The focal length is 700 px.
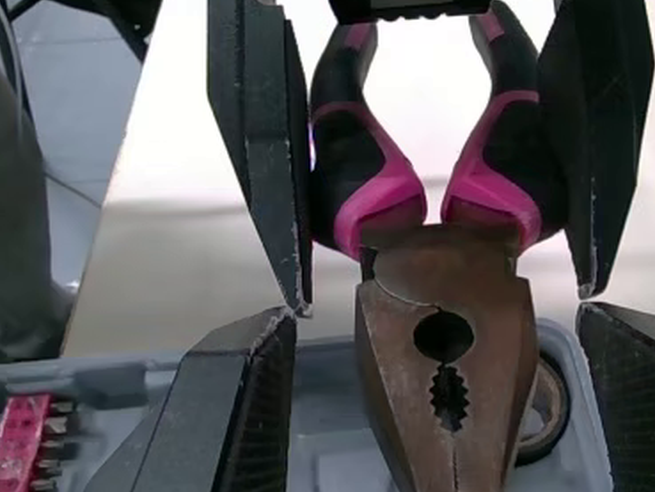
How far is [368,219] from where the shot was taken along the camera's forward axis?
12.3cm

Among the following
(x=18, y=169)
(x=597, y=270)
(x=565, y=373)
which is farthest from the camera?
(x=18, y=169)

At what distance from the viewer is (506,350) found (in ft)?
0.314

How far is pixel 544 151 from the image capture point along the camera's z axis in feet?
0.420

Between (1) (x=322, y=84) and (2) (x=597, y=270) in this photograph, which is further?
(1) (x=322, y=84)

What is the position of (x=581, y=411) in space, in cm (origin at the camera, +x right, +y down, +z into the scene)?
(9.0, 5.9, 23.8)

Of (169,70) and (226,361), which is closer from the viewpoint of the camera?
(226,361)

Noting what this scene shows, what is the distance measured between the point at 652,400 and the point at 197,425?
53 millimetres

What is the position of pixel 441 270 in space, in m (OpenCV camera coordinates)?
(0.018, 0.004, 0.108)

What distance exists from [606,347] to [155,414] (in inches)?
2.53

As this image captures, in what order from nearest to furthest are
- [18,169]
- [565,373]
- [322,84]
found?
[322,84], [565,373], [18,169]

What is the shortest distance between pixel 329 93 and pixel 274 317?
5.9 cm

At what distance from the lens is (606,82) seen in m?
0.116

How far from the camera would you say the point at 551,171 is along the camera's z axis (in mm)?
125

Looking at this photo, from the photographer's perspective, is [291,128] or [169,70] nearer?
[291,128]

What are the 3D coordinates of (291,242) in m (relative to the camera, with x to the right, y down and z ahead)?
(-0.006, 0.000, 0.119)

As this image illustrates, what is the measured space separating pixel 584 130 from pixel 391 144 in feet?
0.119

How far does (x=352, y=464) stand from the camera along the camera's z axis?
24.2cm

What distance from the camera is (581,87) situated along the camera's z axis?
4.61 inches

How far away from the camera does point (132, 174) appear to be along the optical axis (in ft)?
1.212

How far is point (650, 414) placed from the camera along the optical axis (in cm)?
8.0

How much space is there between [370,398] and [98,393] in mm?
201
